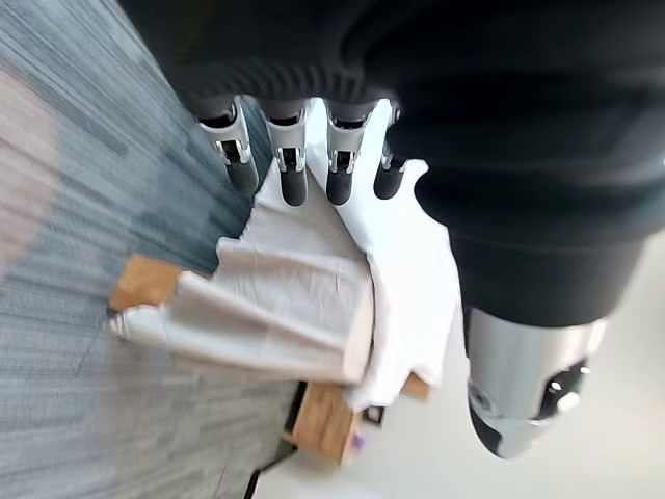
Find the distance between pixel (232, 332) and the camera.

0.638 m

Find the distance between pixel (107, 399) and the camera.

0.793 m

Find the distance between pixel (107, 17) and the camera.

0.586 m

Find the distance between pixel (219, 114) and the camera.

0.105 m

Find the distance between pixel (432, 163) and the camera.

0.067 m

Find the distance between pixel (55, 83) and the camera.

0.543 m

